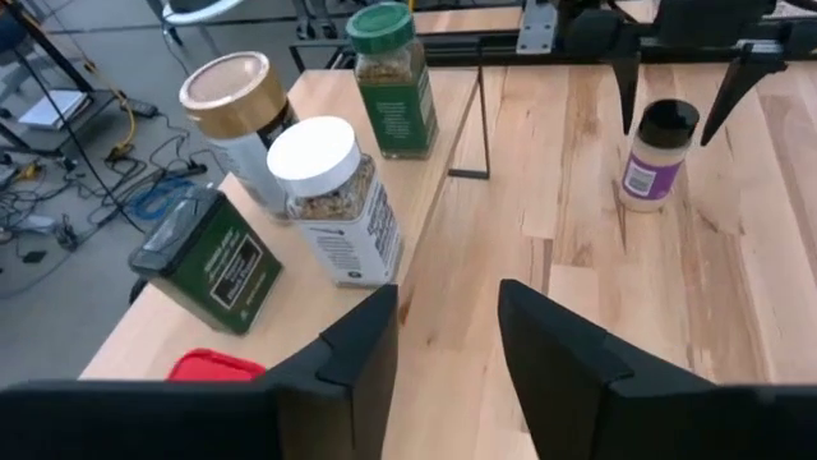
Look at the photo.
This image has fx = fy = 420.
**Question:** Shift the hand to face the green-lidded jar at column 389, row 79: how much over and up or down in mm? Digits only. Count left and down as positive.
**Answer:** +26, -58

**Question:** Project the fingertip-to-tan cylinder vector onto the approach axis: how long is it in mm? Digits only.
**Answer:** 153

**Question:** To grab the white-lidded jar at column 335, row 205, do I steer left or right?
**Answer:** left

**Question:** What's the planar correction from the current tool axis to the tan cylinder in mm? Digits only. Use signs: + is left and down.
**Answer:** +113, -38

